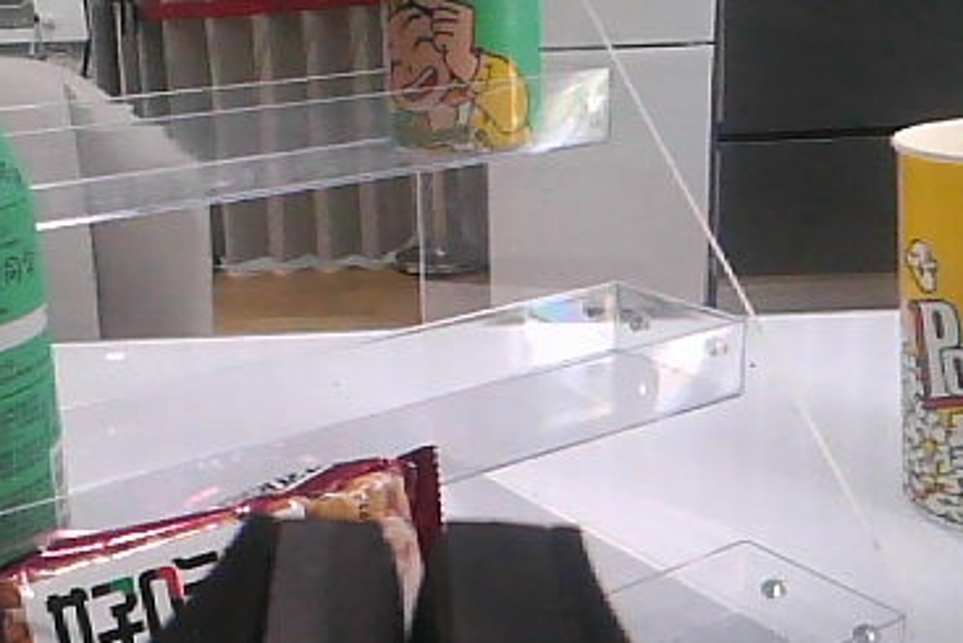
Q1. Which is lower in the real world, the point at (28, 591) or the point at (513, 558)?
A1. the point at (28, 591)

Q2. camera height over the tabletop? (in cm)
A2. 27.5 cm

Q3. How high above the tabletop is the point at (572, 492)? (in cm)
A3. 0.0 cm

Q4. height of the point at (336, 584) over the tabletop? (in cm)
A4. 22.5 cm

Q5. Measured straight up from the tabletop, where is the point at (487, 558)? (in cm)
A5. 22.5 cm

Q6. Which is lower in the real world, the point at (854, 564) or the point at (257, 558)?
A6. the point at (854, 564)

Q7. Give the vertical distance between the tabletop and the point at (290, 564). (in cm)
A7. 22.6 cm

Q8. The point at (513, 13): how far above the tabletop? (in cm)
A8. 24.6 cm

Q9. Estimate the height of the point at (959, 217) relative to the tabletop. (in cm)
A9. 15.1 cm

